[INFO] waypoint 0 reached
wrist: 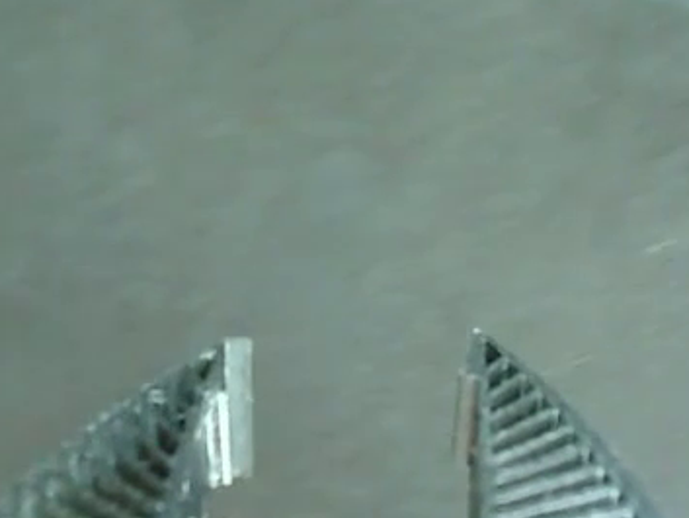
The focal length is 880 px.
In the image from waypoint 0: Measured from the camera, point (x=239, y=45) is 8.9 in away.
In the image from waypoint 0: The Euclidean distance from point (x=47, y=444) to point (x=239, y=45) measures 5.0 in.
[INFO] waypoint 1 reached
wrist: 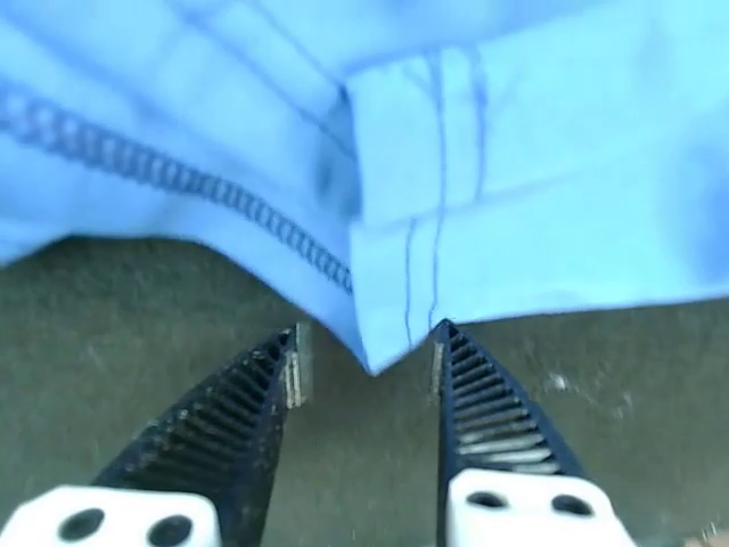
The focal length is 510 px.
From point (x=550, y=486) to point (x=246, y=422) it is 2.2 in.
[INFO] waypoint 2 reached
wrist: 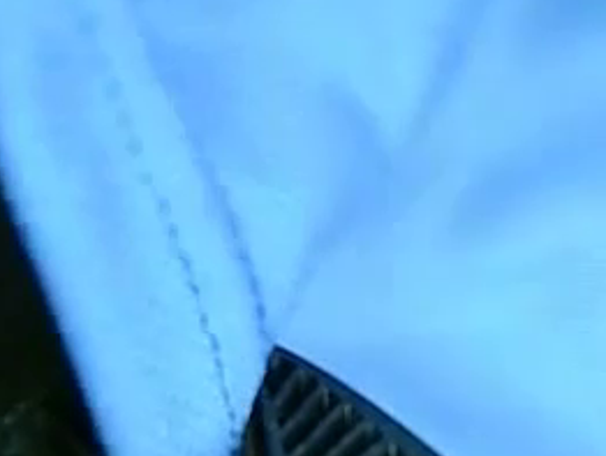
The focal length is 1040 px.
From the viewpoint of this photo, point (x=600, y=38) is 6.0 in away.
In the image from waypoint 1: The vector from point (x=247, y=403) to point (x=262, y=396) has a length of 0.2 in.
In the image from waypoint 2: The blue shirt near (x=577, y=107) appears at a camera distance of 6.1 in.
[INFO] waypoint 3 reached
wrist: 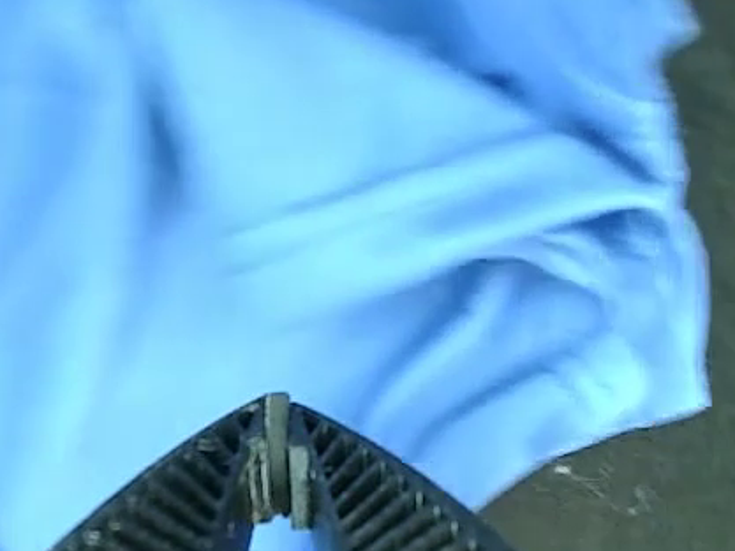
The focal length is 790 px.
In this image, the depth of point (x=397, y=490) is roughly 4.3 in.
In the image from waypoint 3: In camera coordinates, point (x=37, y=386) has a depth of 8.4 in.
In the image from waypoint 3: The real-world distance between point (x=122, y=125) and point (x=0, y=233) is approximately 1.7 in.
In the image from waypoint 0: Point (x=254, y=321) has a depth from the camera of 9.9 in.
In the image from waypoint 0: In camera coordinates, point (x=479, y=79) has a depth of 9.4 in.
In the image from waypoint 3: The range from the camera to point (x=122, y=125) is 7.5 in.
